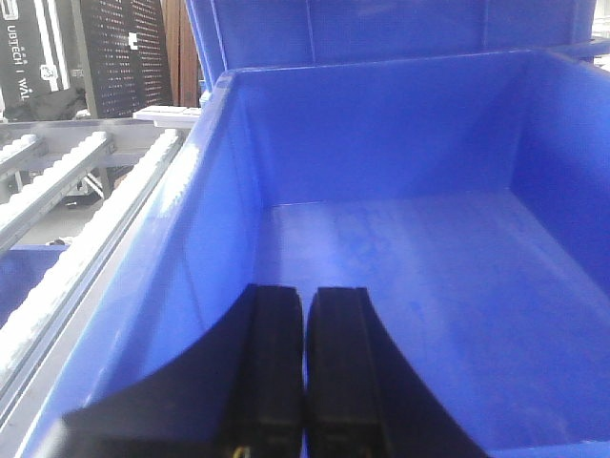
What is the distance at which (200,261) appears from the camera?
261mm

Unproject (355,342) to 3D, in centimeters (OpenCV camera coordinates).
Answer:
(1.2, 2.5, 9.0)

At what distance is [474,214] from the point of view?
515 mm

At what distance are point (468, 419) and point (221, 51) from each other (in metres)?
0.413

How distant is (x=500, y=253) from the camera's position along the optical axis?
17.89 inches

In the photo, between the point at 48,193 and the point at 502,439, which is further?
the point at 48,193

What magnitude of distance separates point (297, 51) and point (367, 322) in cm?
45.8

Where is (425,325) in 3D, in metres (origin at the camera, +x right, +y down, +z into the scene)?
(0.107, 0.095, 0.381)

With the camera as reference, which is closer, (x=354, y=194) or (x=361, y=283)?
(x=361, y=283)

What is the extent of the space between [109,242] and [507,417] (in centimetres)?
47.6

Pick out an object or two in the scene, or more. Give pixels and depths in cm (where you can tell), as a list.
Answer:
- black perforated panel [119, 48]
- large blue bin [219, 162]: 34.0 cm

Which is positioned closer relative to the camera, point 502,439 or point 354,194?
point 502,439

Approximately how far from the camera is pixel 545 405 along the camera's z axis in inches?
12.36

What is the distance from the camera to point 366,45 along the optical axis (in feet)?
1.678

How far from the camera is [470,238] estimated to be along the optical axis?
1.575ft

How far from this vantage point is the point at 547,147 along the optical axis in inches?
18.43

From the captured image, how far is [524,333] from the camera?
1.204 ft

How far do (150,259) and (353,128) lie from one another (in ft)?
1.192
